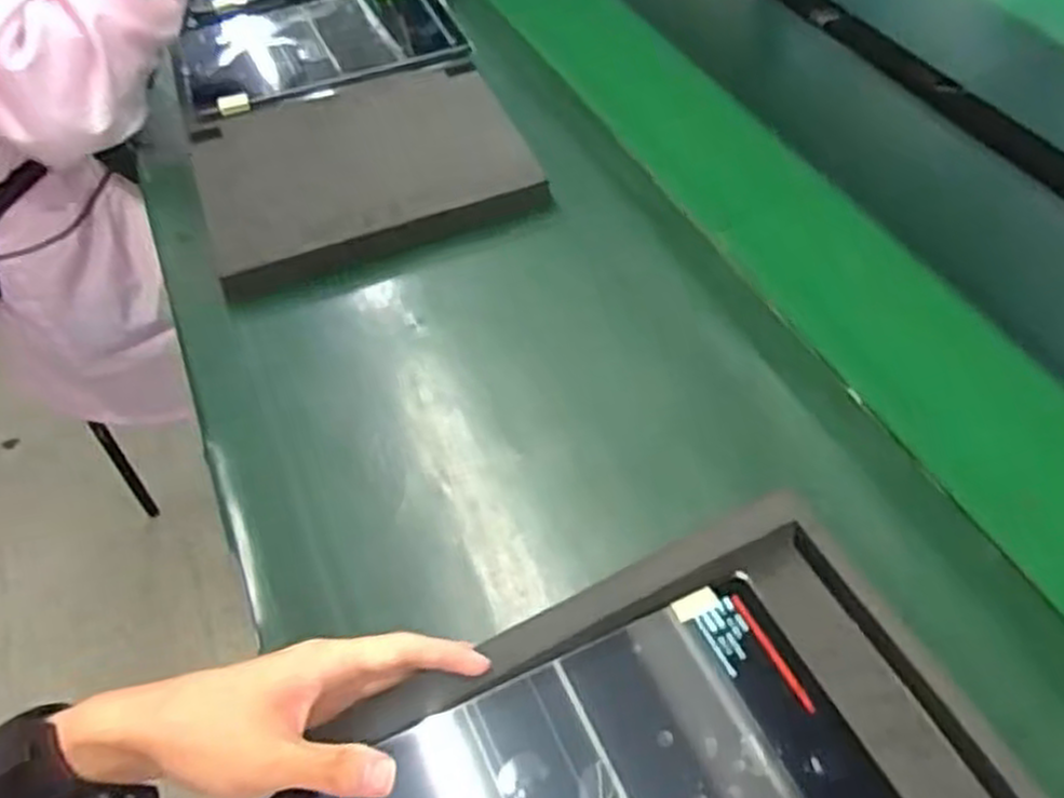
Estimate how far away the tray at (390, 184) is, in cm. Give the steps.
Edge pixels: (203, 218), (512, 120)
Physical span ≈ 27.6 cm
Apparent span = √((512 - 203)² + (218 - 120)²) = 324 px
Focal length ≈ 830 px
Distance from the camera = focal length × physical span / apparent span = 830 × 27.6 / 324 = 70.7 cm
